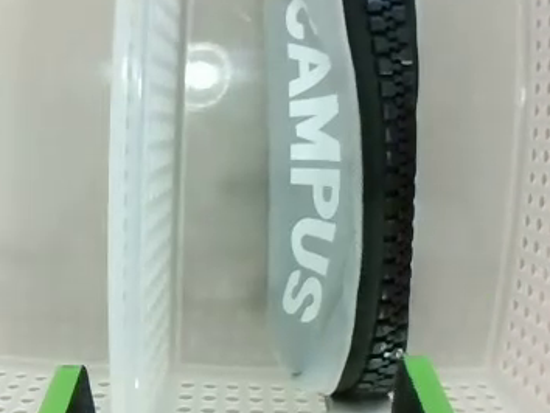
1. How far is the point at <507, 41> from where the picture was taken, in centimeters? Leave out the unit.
28
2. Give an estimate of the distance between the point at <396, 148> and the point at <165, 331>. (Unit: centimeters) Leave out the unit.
16
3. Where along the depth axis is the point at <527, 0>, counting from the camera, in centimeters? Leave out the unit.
28
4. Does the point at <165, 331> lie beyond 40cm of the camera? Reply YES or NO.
NO.
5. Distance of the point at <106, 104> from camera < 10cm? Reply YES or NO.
NO.
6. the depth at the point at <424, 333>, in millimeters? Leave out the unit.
304
